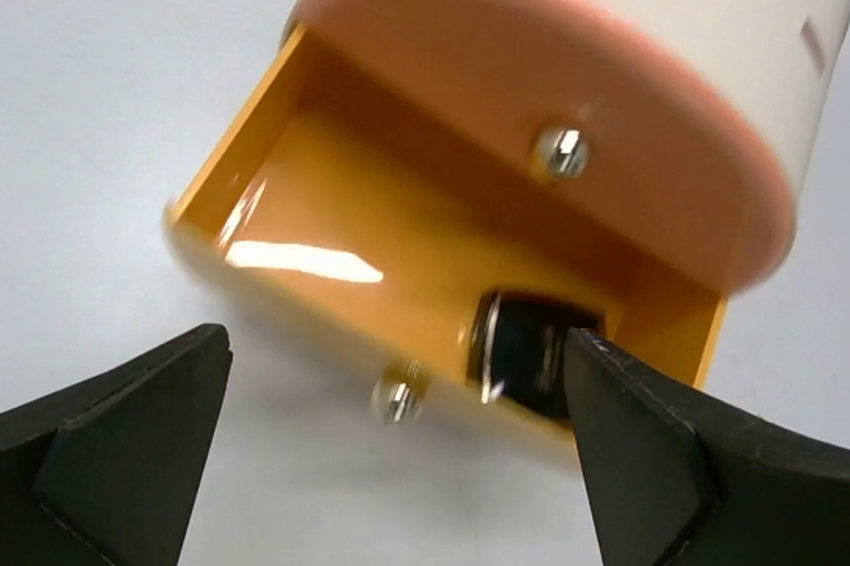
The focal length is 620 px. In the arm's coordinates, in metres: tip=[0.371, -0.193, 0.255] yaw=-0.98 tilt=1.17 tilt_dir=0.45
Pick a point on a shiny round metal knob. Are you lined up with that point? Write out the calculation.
Shiny round metal knob: pixel (563, 147)
Going straight down, the gripper lands at: (285, 397)
Error right in the image ≈ 0.066 m
Error up in the image ≈ 0.071 m
Image right, in the arm's axes = (cos(yaw), sin(yaw)) = (cos(-0.98), sin(-0.98)) = (0.557, -0.830)
Image up, in the arm's axes = (-sin(yaw), cos(yaw)) = (0.830, 0.557)
Move = error right × image right + error up × image up = 0.066 × (0.557, -0.830) + 0.071 × (0.830, 0.557) = (0.096, -0.015) m
Target = tip + move = (0.371, -0.193) + (0.096, -0.015) = (0.467, -0.208) m
Length of the move = √(0.096² + (-0.015)²) = 0.097 m
Lined up (within 0.02 m)? 0.097 ≥ 0.02, so no
